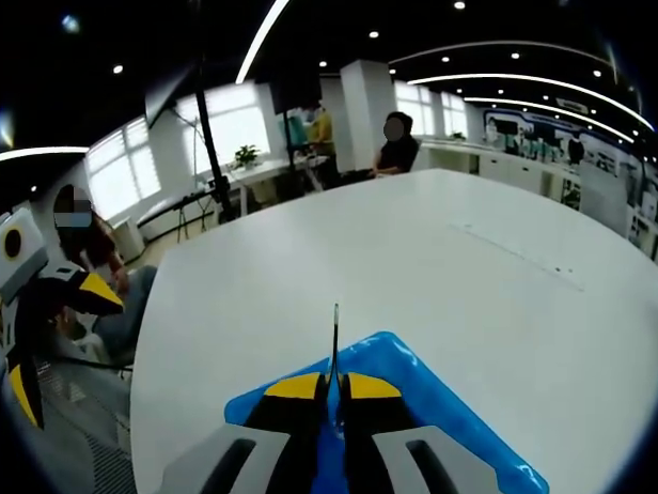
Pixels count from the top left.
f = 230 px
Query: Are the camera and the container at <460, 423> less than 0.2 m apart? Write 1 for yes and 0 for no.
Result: 1
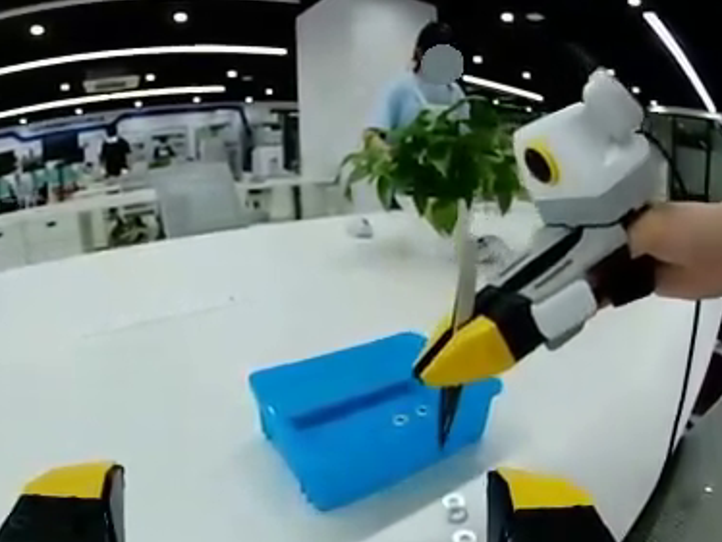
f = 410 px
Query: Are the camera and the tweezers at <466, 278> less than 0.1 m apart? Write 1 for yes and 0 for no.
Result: 0
